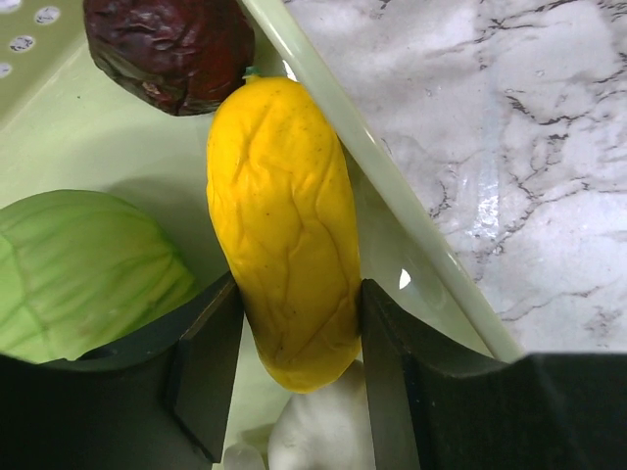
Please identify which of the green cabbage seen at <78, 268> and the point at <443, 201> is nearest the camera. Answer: The green cabbage seen at <78, 268>.
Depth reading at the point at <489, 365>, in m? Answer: Approximately 0.068 meters.
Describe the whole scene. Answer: A black gripper reaches into a pale green bin, with its jaws around a wrinkled yellow fruit or vegetable. A dark, shiny purple item, a green cabbage-like item and a whitish item are also in the bin. A marbled surface is visible beyond the bin's edge.
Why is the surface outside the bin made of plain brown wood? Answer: It isn't brown wood; it has a white and grey marble pattern.
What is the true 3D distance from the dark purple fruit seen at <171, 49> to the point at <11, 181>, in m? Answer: Approximately 0.126 meters.
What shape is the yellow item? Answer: It is a long oval with rounded ends.
